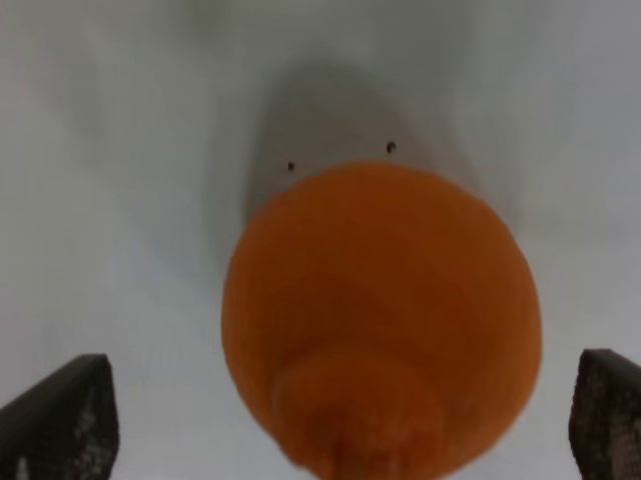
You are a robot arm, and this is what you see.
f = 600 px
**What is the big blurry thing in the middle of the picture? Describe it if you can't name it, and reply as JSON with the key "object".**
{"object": "unidentified rounded orange item with a smaller bulge near its lower end"}

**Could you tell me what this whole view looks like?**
A rounded, out-of-focus orange object fills the middle of the view against a pale grey surface. Two small dark spots show just above it, and dark gripper tips come in at the lower left and right edges.

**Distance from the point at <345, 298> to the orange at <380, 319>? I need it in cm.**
Roughly 0.9 centimetres.

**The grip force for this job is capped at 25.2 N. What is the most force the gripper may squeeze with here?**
The gripper may squeeze with at most 25.2 N.

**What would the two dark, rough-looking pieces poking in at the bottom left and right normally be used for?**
Gripping and holding objects

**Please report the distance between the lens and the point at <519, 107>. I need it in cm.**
The camera is 17.7 centimetres from the point at <519, 107>.

